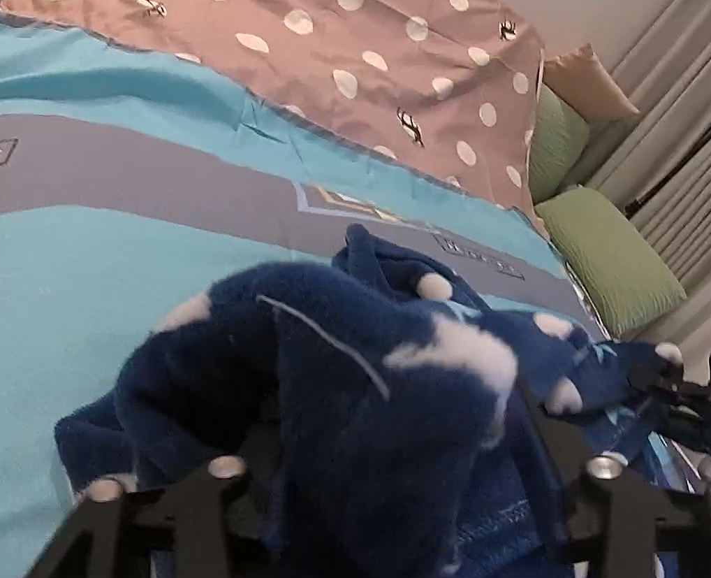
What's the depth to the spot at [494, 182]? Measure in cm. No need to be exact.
Its depth is about 106 centimeters.
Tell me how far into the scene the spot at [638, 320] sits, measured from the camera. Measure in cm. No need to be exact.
The spot at [638, 320] sits about 106 centimeters away.
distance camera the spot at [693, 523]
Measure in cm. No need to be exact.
6 centimeters.
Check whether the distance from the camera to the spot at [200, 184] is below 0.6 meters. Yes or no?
Yes
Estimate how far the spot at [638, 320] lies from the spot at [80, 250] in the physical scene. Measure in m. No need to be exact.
About 1.30 meters, straight-line.
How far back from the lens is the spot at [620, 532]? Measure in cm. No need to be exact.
Maybe 6 centimeters.
